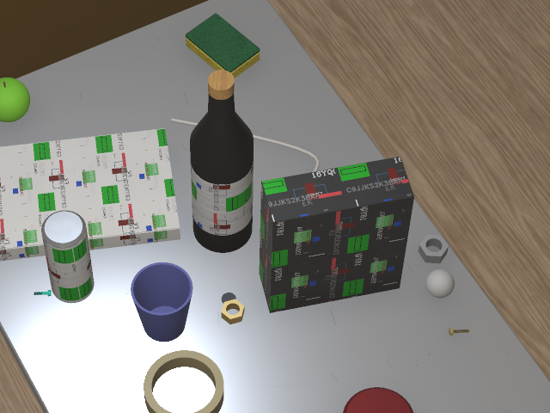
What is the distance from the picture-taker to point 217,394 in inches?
74.74

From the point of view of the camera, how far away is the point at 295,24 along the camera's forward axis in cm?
311.0

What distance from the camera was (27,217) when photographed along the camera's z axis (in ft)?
6.670

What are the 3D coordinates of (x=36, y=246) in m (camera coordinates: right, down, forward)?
(-0.299, 0.050, 2.011)

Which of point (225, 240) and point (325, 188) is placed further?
point (225, 240)

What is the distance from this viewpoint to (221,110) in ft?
6.018

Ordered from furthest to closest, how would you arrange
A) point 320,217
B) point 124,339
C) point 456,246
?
point 456,246 → point 124,339 → point 320,217

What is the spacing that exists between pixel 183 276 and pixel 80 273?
0.413 ft

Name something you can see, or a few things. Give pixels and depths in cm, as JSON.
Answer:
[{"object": "box", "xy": [333, 233], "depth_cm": 187.3}, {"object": "can", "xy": [68, 255], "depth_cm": 190.0}]

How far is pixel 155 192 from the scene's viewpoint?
2.059 meters

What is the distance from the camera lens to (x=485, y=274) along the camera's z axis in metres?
2.796

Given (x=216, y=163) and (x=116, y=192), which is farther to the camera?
(x=116, y=192)

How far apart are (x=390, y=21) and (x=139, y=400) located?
1.392 meters

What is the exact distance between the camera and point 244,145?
6.190 ft

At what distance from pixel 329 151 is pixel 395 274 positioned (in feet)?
0.756

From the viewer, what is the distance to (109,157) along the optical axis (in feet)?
6.853

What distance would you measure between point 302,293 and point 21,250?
35.7cm

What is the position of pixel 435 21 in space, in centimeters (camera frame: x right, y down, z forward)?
(31.2, -36.0, 312.3)
